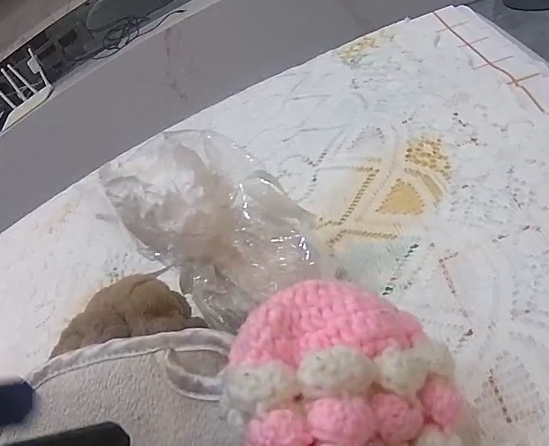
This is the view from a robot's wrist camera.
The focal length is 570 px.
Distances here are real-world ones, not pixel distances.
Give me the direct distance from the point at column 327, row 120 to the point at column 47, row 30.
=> ~164.3 centimeters.
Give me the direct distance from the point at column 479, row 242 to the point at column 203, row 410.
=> ~14.0 centimeters.
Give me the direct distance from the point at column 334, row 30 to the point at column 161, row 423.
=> ~151.4 centimeters.
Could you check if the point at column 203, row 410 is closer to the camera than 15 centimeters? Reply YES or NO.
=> NO.
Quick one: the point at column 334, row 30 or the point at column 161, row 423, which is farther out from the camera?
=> The point at column 334, row 30.
